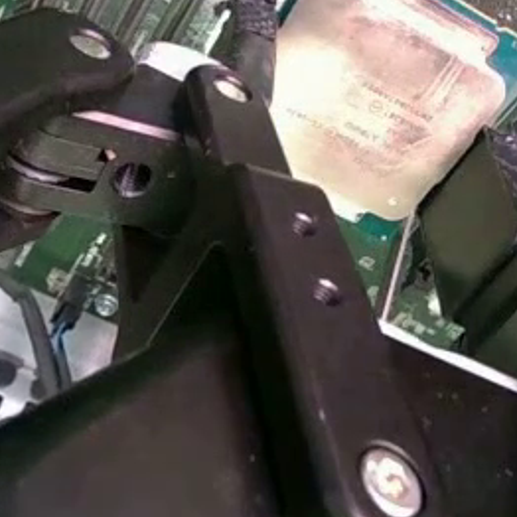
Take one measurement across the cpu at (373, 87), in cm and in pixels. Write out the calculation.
True size ≈ 4.2 cm
Endpoints: (279, 24), (465, 148)
Apparent size = √((465 − 279)² + (148 − 24)²) = 224 px
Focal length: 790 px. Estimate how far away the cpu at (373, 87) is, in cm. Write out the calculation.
Depth = focal length × true size ÷ apparent size = 790 × 4.2 ÷ 224 = 14.8 cm
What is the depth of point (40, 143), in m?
0.098
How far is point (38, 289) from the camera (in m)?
0.252
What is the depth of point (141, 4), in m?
0.192
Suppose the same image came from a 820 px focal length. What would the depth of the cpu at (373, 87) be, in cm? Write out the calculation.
Depth = focal length × true size ÷ apparent size = 820 × 4.2 ÷ 224 = 15.4 cm
